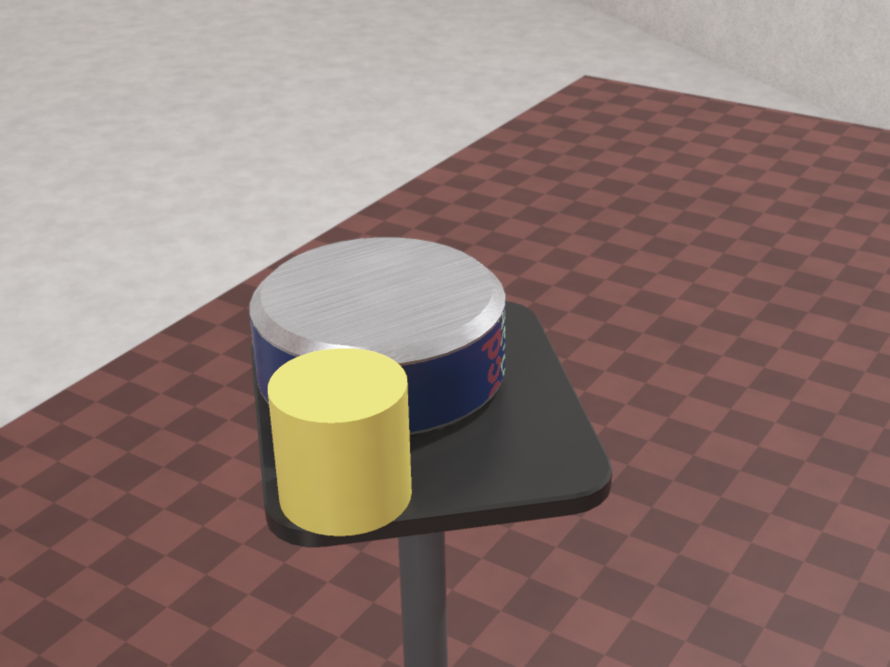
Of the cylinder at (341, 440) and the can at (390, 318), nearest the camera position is the cylinder.
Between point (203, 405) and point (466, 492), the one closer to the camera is point (466, 492).
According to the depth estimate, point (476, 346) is 393 millimeters from the camera.
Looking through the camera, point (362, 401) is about 347 millimeters away.
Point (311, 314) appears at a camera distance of 399 millimeters.
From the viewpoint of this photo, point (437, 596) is 455 millimeters away.
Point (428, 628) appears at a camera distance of 461 millimeters.
